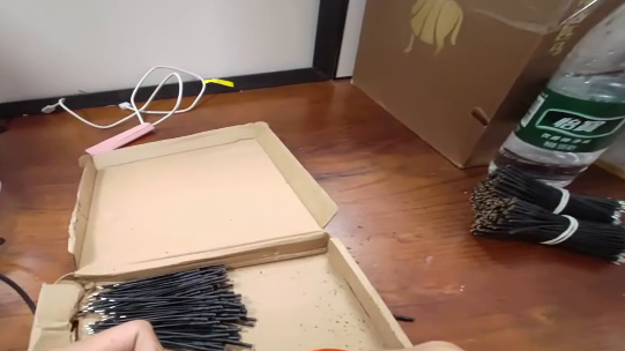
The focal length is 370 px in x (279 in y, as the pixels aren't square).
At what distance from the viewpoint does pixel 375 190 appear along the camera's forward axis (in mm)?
405

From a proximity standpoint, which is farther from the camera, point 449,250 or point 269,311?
point 449,250

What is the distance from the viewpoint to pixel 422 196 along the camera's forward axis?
1.318ft

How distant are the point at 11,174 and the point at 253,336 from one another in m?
0.396

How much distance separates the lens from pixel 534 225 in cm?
33.0

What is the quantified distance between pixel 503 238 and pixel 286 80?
0.453 metres

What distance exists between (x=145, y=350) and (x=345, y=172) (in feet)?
1.035

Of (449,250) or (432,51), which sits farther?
(432,51)

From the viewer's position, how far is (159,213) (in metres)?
0.314

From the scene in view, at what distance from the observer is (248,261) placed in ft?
0.941

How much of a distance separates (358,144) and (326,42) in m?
0.264

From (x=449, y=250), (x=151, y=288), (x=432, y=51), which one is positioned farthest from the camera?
(x=432, y=51)

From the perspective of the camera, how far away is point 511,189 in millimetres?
364

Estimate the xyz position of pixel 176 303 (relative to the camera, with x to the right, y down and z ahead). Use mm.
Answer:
(-92, 119, 236)

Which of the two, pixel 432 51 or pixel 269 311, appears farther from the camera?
pixel 432 51

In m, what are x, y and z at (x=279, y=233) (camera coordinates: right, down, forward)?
(-0.026, 0.061, 0.298)

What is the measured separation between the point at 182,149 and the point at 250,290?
24.6 cm

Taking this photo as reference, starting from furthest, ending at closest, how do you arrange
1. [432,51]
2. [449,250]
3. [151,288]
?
[432,51] → [449,250] → [151,288]

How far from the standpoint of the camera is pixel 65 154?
1.449ft

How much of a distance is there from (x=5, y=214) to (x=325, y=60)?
54.9 cm

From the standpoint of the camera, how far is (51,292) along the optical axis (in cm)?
21.9

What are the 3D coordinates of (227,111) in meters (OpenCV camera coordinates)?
(-0.126, -0.127, 0.560)

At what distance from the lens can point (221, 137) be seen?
0.444 metres
